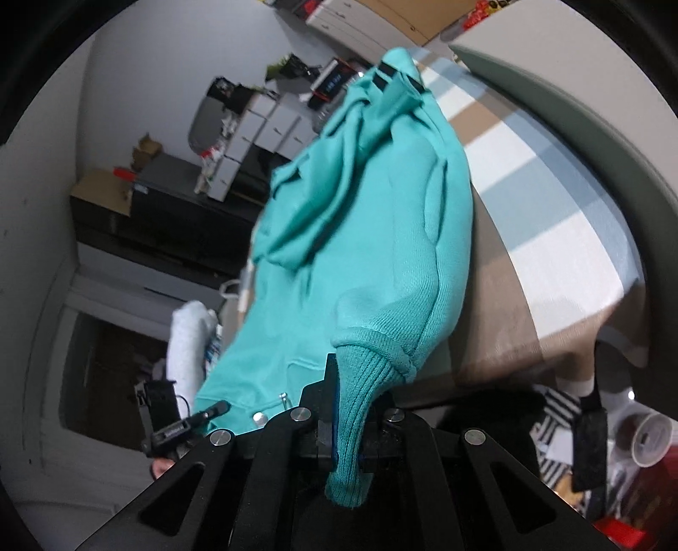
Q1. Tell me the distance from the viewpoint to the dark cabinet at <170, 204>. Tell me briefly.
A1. 1.58 m from the camera.

